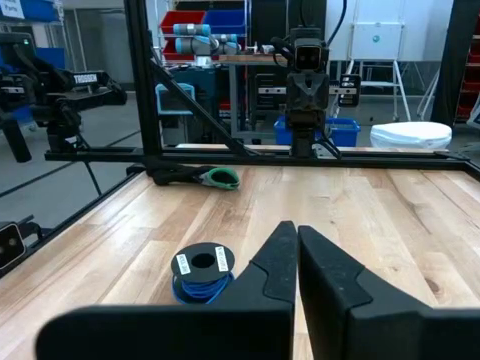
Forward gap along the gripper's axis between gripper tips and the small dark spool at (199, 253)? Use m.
0.210 m.
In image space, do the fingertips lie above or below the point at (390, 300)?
Above.
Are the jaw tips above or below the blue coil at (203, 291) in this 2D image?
Above.
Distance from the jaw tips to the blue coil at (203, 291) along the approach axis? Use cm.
16.9 cm.
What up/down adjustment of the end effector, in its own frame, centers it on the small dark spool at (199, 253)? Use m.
0.144 m down.
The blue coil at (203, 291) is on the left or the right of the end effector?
Left.
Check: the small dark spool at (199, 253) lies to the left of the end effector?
Yes.
